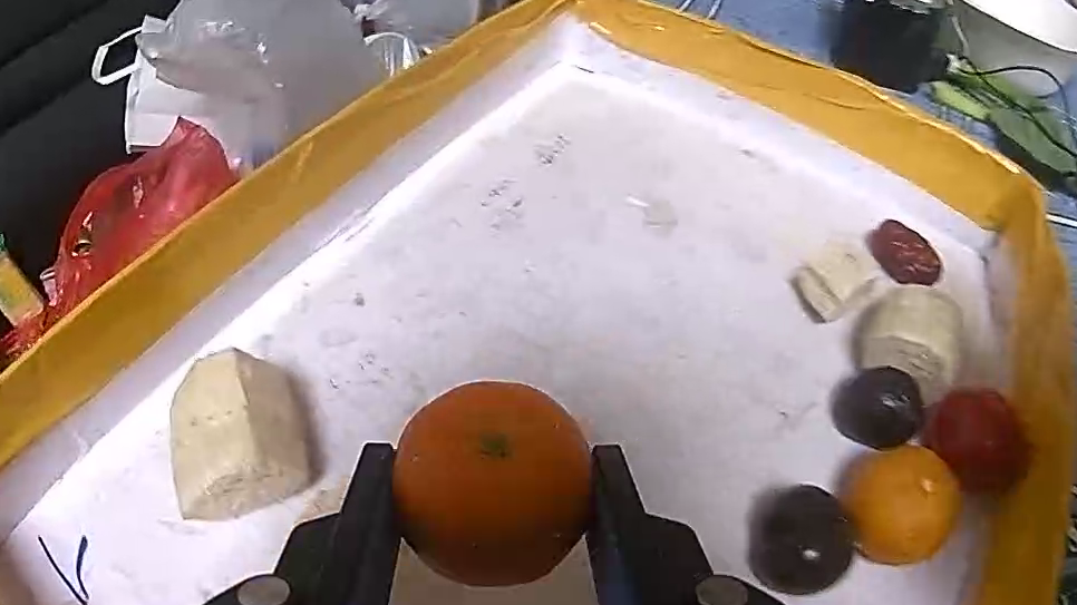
1. check: width of the orange at pixel 490,465 < 50 millimetres? (yes/no)
yes
2. How distant is the red fruit at pixel 973,429 from the orange at pixel 490,465 (mm)? Number only.
146
